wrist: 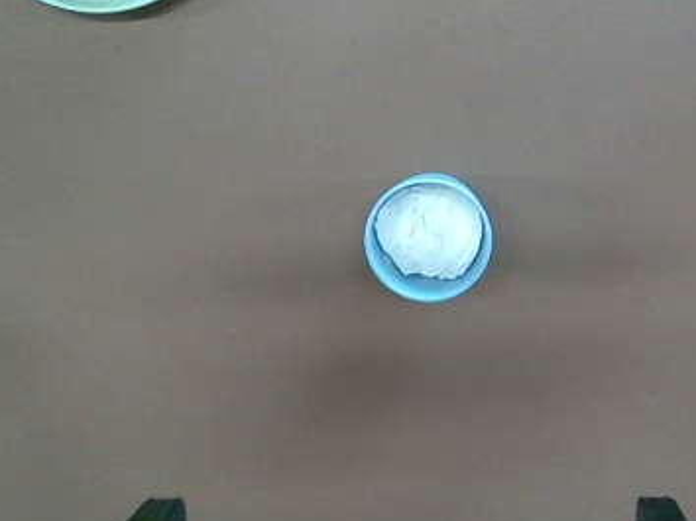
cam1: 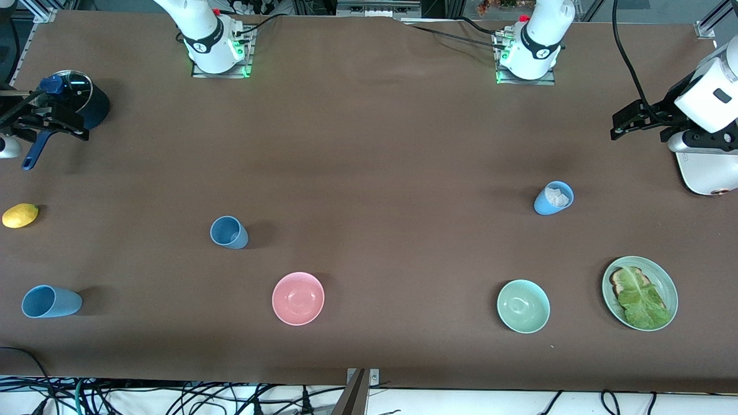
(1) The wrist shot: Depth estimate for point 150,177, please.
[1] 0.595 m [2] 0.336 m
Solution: [1]
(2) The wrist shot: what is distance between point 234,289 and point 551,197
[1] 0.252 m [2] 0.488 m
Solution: [1]
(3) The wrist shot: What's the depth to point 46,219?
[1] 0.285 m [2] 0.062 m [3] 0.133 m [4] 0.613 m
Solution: [4]
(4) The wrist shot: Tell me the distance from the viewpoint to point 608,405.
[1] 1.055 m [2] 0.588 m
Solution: [2]
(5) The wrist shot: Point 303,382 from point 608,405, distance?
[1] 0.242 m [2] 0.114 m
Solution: [1]
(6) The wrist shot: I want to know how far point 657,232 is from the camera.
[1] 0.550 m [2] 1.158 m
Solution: [1]
